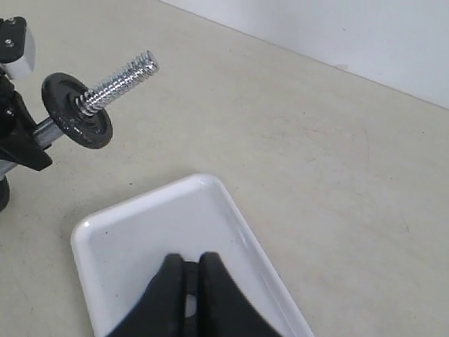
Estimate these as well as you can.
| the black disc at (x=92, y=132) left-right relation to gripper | left |
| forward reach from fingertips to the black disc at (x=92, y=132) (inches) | 10.4 |
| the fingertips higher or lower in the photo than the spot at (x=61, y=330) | higher |
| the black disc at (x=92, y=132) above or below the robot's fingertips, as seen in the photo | above |
